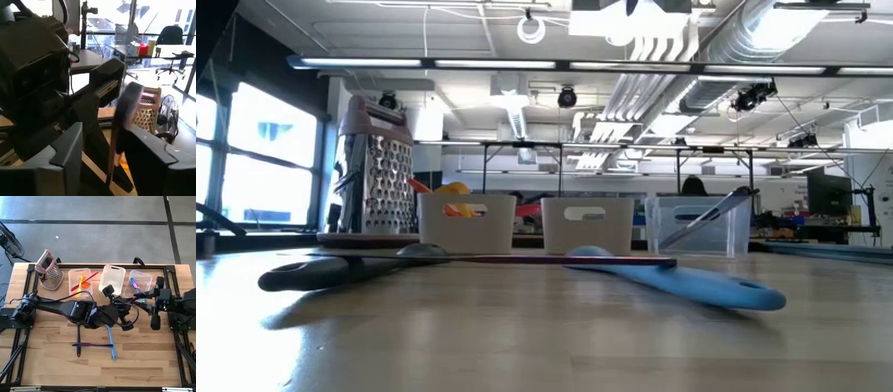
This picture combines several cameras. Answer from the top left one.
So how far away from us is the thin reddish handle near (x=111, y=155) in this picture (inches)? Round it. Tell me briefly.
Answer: The distance between the lens and the thin reddish handle near (x=111, y=155) is 4 in.
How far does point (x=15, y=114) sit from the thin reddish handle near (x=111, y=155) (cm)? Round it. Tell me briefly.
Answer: The straight-line distance between the thin reddish handle near (x=111, y=155) and point (x=15, y=114) is 9 cm.
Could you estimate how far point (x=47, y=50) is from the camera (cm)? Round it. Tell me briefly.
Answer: The camera is separated from point (x=47, y=50) by 12 cm.
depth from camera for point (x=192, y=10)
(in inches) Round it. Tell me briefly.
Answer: From the viewpoint of this photo, point (x=192, y=10) is 159 in away.
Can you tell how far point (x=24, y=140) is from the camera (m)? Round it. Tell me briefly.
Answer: The range from the camera to point (x=24, y=140) is 0.13 m.
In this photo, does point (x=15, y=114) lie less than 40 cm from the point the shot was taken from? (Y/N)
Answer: Y
